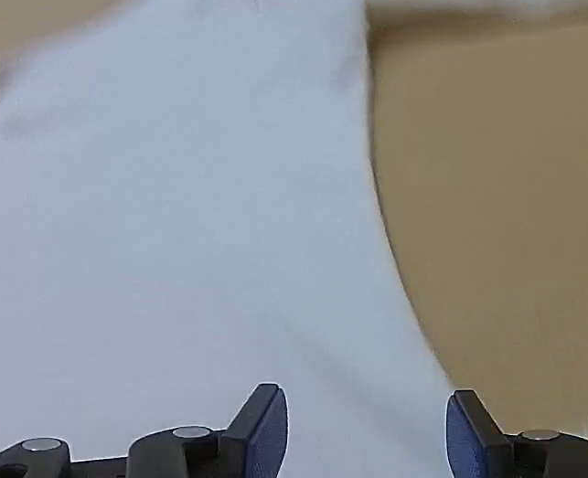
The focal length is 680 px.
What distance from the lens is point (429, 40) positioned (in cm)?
41.9

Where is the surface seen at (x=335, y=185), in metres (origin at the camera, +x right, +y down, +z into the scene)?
(0.021, -0.027, 0.347)

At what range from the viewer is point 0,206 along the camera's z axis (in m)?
0.430

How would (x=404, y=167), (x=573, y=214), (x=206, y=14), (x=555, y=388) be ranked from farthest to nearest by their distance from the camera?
(x=206, y=14)
(x=404, y=167)
(x=573, y=214)
(x=555, y=388)

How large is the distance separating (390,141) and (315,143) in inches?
1.60

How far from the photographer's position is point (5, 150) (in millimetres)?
471

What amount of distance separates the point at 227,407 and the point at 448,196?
14.4 cm

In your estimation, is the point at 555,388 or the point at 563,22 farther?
the point at 563,22

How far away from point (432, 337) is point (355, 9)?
0.812 feet

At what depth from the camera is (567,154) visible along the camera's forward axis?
1.042 ft

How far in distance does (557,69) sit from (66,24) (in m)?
0.498

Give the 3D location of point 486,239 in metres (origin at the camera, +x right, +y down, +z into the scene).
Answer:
(0.086, 0.000, 0.299)

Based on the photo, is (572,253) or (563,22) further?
(563,22)

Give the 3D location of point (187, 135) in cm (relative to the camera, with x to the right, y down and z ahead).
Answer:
(-6.5, -6.2, 40.7)

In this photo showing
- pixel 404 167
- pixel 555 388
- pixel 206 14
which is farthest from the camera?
pixel 206 14

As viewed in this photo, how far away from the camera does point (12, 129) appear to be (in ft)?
1.577

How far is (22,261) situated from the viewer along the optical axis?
38.4 centimetres

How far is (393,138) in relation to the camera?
366mm

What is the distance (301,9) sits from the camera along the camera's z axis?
44.9 cm

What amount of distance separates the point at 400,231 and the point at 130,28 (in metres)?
0.309

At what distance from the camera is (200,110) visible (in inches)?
16.46

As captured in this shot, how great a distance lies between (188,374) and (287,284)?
61mm
